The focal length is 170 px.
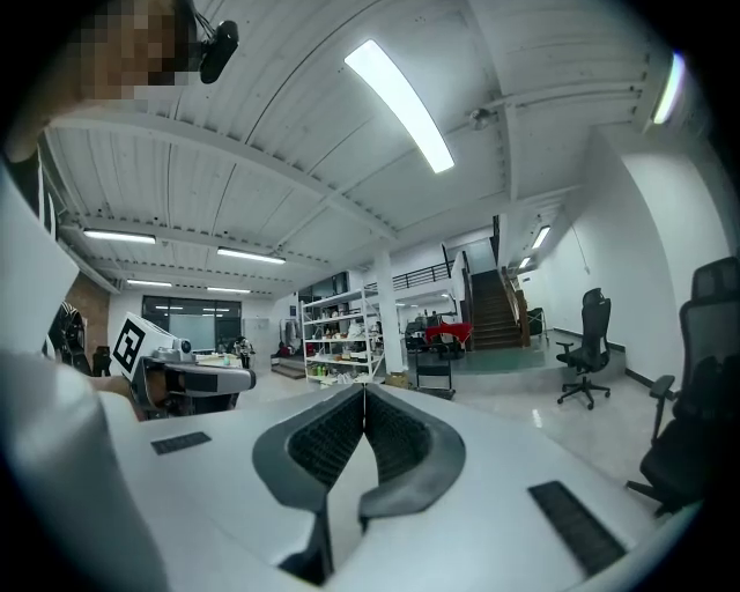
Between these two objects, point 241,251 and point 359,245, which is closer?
point 241,251

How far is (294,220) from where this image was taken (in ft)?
7.99

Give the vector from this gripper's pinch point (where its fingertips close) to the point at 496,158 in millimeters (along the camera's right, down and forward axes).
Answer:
(1510, -1705, 1328)

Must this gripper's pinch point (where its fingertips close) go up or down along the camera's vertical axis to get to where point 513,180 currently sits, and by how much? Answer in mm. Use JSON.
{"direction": "up", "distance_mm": 1518}

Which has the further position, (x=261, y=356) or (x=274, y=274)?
(x=261, y=356)

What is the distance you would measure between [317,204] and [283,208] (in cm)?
48.1

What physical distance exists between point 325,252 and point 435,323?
3394 millimetres

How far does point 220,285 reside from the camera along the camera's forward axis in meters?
4.31

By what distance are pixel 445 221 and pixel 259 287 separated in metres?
5.49

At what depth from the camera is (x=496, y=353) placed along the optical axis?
3.16 metres

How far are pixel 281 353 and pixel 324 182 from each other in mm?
6297

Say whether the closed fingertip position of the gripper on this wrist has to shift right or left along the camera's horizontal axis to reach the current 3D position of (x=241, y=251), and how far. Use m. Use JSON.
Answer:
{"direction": "left", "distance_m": 1.979}

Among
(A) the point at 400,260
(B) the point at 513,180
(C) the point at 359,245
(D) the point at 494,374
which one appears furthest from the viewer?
(A) the point at 400,260

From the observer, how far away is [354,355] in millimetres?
2955

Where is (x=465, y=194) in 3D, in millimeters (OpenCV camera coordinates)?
(1414, -1530, 2124)

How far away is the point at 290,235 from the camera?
276.9cm

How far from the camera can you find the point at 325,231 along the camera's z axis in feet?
9.53

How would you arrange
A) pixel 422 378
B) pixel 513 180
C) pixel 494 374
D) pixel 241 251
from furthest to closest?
1. pixel 422 378
2. pixel 241 251
3. pixel 494 374
4. pixel 513 180

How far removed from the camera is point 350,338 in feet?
10.12

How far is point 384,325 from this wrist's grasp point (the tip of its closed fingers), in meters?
3.08

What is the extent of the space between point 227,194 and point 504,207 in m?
3.77

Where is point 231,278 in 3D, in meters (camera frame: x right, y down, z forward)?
(-3.838, -0.631, 4.215)

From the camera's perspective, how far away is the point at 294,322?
678.3 cm

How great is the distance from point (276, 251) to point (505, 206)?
4.10 metres

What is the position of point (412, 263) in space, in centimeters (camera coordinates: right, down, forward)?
(239.4, -201.0, 917.4)

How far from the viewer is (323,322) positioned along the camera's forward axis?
3508 millimetres

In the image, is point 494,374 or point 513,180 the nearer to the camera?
point 513,180
